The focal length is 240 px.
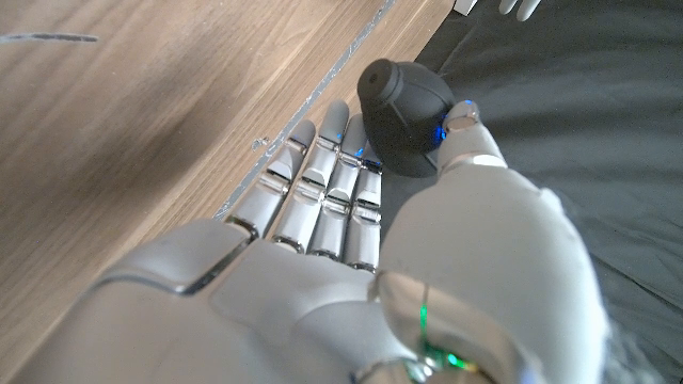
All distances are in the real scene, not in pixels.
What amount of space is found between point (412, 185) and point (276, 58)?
1.365 feet

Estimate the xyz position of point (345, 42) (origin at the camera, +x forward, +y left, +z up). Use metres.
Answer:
(0.313, 0.001, 0.193)

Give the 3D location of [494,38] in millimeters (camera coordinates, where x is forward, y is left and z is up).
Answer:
(643, -404, 405)

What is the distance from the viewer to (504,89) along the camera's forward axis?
1.988ft

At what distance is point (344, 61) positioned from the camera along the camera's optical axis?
33.8cm

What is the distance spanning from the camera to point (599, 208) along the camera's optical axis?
1.784ft

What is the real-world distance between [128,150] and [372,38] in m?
0.351

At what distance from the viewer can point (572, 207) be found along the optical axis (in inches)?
21.59

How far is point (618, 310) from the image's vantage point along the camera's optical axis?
49.9cm

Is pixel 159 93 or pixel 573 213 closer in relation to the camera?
pixel 159 93

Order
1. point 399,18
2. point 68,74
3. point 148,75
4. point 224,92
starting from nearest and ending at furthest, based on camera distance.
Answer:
1. point 68,74
2. point 148,75
3. point 224,92
4. point 399,18

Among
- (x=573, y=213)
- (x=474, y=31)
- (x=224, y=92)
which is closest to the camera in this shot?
(x=224, y=92)

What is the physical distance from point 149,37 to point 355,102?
357 millimetres

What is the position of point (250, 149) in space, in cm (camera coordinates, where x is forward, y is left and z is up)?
(27.0, 10.9, 5.3)

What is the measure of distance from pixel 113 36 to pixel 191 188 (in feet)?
0.413

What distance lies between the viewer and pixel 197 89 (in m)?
0.179

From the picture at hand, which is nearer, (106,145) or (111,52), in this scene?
(111,52)

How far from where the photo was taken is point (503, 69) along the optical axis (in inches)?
24.33

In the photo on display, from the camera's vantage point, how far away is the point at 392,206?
56.1cm

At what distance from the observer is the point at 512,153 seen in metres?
0.582

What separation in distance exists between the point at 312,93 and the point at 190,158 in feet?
0.557

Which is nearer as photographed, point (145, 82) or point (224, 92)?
point (145, 82)

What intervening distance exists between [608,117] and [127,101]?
2.889 ft
